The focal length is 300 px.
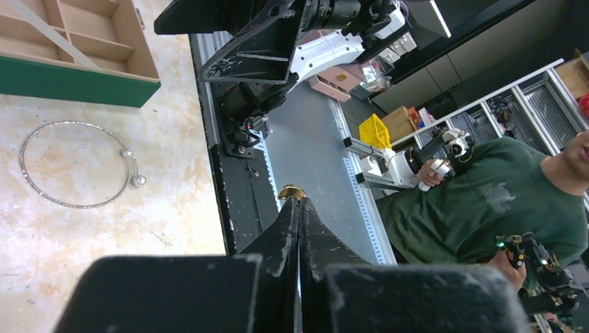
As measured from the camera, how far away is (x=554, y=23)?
3.43 metres

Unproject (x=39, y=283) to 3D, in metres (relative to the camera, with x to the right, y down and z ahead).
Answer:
(-0.234, 0.106, 0.268)

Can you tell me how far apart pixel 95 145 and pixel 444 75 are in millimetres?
4493

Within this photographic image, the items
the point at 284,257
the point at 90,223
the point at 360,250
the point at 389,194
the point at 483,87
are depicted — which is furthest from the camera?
the point at 483,87

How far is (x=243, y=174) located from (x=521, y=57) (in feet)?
14.43

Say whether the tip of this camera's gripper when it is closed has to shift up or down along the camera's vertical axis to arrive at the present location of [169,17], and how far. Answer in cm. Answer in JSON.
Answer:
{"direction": "up", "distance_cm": 16.1}

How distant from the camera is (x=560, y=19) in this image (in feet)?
11.16

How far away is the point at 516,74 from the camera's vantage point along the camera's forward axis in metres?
3.65

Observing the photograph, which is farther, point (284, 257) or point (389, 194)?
point (389, 194)

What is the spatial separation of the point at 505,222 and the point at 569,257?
0.20m

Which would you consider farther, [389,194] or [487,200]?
[389,194]

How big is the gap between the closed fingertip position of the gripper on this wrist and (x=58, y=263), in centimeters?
27.7

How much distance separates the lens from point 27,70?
0.955 feet

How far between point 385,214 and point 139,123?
922mm

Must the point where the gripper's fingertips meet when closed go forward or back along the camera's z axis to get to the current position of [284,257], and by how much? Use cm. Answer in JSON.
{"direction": "back", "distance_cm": 7.1}

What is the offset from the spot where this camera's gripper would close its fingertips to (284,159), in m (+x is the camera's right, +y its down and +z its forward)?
(-0.033, -0.035, 0.509)

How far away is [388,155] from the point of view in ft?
3.76

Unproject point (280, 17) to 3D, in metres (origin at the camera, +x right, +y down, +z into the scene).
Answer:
(-0.016, -0.121, 0.242)

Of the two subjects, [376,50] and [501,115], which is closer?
[376,50]

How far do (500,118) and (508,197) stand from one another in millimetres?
3116

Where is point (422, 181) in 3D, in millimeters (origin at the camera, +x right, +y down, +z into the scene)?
(431, 52, 1048)

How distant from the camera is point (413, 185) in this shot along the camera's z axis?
111.9cm

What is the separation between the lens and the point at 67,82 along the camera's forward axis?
326 millimetres

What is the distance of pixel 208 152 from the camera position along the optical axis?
508 millimetres

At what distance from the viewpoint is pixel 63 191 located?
12.29 inches

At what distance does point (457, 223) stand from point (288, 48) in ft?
3.10

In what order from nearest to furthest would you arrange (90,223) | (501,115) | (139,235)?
(90,223) → (139,235) → (501,115)
